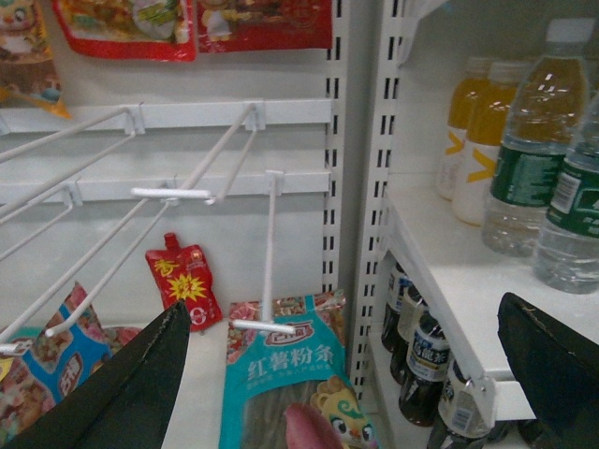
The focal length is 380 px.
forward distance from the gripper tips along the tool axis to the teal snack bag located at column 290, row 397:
229 mm
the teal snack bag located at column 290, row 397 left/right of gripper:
left
